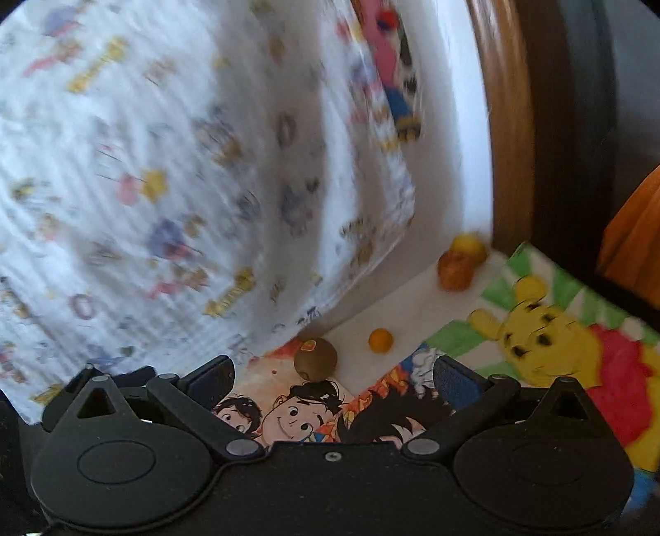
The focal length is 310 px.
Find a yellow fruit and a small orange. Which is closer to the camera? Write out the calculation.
Yellow fruit: at (466, 244), depth ≈ 48.1 cm
Small orange: at (381, 339), depth ≈ 41.5 cm
Comparison: 41.5 < 48.1
Answer: small orange
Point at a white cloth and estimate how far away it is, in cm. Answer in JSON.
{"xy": [200, 185], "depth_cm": 26.1}
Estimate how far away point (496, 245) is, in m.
0.495
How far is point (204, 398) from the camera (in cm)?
9.1
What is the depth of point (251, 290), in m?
0.340
